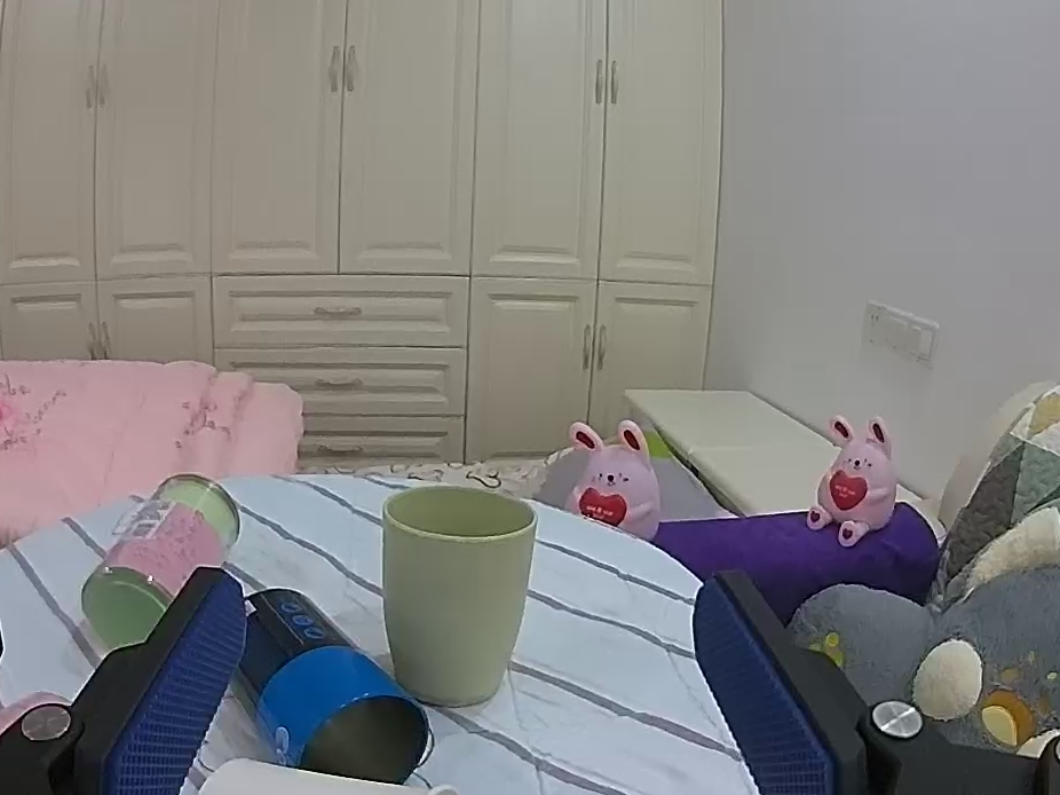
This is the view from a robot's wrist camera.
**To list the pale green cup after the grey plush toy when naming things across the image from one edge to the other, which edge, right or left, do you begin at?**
right

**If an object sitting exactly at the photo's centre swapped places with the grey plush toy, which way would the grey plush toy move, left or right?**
left

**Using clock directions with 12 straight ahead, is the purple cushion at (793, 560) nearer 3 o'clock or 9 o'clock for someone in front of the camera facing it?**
9 o'clock

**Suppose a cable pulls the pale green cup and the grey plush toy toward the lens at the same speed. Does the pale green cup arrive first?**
yes

